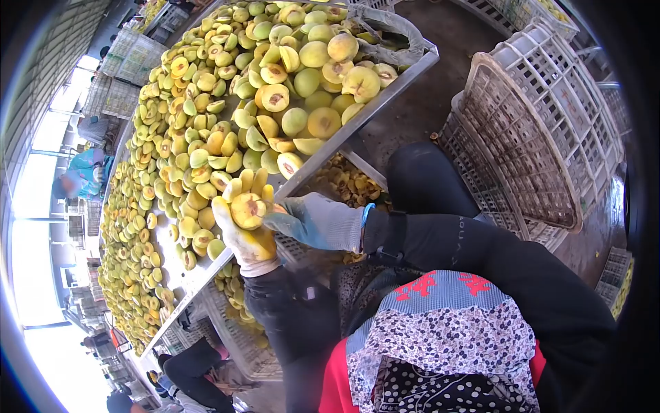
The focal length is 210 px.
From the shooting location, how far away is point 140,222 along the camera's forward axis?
66.6 centimetres

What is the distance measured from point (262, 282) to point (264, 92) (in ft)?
1.187

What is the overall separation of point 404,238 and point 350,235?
2.76 inches

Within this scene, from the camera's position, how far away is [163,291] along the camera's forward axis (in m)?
0.566

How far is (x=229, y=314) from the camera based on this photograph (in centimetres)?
71.0

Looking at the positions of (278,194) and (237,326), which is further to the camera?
(237,326)

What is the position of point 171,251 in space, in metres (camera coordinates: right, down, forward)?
(-0.509, 0.164, 0.590)

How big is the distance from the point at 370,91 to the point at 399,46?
163 millimetres

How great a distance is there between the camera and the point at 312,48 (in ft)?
1.049

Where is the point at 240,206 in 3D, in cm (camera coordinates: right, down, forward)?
(-11.7, 0.4, 29.9)

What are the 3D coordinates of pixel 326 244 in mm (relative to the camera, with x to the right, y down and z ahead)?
(10, 54, 278)

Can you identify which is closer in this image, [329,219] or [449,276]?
[449,276]

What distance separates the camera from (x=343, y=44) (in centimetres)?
29.2

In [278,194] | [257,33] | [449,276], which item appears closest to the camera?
[449,276]

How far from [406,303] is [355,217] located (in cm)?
12.7

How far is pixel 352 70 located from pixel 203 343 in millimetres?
1289

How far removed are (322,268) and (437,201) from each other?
1.487 feet

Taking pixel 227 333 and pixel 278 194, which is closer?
pixel 278 194

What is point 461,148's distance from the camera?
1.797 ft

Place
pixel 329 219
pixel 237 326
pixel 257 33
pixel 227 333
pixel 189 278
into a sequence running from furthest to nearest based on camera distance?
1. pixel 237 326
2. pixel 227 333
3. pixel 189 278
4. pixel 257 33
5. pixel 329 219

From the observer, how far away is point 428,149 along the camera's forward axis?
27.5 centimetres

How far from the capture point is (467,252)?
0.700ft

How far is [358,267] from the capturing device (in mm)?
437
